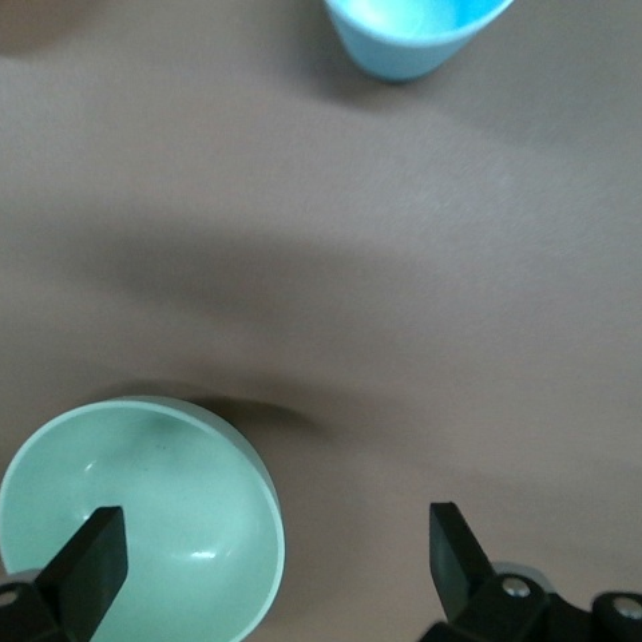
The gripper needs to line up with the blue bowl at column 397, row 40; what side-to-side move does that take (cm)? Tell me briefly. Probably 3.8 centimeters right.
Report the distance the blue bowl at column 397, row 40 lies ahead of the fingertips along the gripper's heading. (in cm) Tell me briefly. Around 1.8 centimeters to go.
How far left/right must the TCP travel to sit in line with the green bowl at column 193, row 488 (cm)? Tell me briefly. Just about 5.2 centimeters left.
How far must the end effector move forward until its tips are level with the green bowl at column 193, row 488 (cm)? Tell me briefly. Something like 10.5 centimeters.
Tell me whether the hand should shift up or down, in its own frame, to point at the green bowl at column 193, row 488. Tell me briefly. Move the gripper down.
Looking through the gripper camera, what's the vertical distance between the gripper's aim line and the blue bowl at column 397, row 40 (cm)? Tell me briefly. That's 14.9 centimeters up, gripper frame.
